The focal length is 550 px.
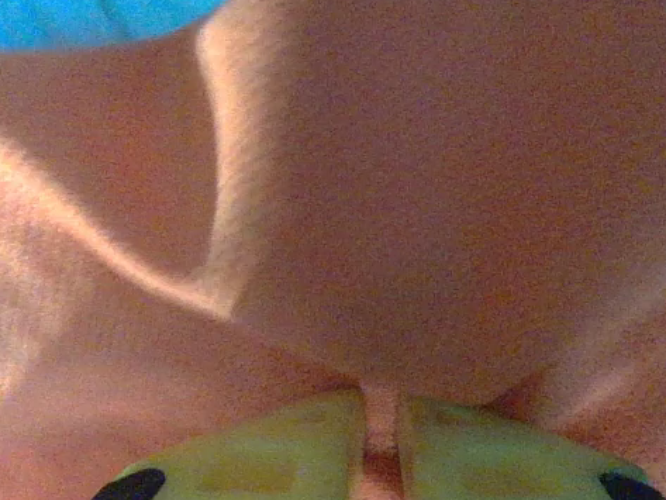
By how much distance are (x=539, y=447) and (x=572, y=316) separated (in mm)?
20

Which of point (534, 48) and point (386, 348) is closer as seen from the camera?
point (534, 48)

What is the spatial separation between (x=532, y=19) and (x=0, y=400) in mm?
110

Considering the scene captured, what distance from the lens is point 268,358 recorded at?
92 millimetres

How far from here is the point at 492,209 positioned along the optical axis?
7.5 centimetres

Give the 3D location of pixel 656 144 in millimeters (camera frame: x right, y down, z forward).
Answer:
(42, -14, 68)

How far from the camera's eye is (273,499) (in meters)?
0.062

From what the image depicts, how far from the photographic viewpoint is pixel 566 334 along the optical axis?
0.081 meters

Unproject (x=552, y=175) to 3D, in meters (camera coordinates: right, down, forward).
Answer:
(0.030, -0.010, 0.072)

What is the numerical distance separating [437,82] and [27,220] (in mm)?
65

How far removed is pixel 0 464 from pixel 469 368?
93 millimetres

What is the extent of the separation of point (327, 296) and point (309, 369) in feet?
0.048

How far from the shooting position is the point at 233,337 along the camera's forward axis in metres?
0.091

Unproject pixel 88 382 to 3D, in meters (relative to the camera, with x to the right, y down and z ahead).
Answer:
(-0.043, 0.023, 0.101)

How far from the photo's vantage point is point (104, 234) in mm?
84

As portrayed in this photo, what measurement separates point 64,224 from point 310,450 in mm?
50

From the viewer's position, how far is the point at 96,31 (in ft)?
0.242

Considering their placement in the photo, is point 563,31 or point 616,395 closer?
point 563,31

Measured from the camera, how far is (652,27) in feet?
0.204

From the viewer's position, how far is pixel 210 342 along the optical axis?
9.2cm
